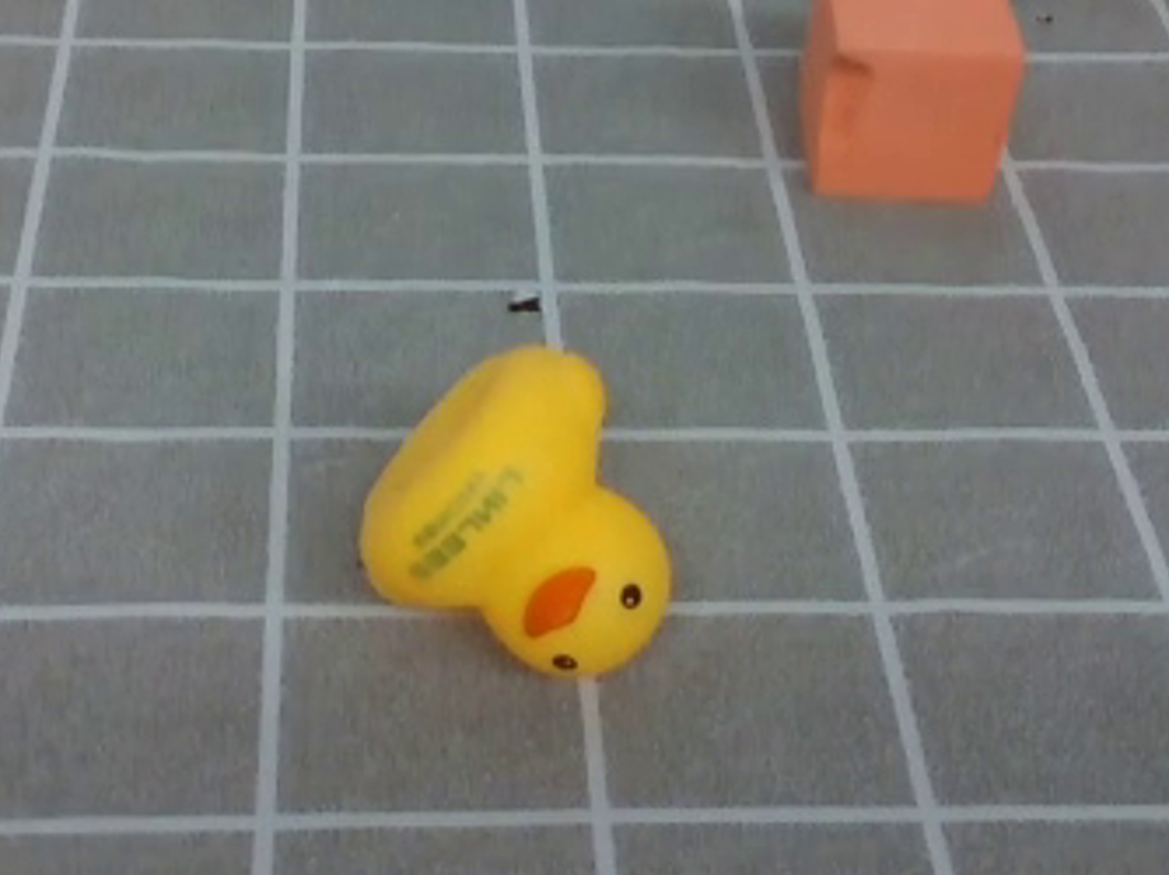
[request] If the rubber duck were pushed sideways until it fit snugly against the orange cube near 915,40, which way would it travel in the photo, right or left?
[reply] right
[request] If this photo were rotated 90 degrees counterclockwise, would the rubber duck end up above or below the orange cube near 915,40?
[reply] below
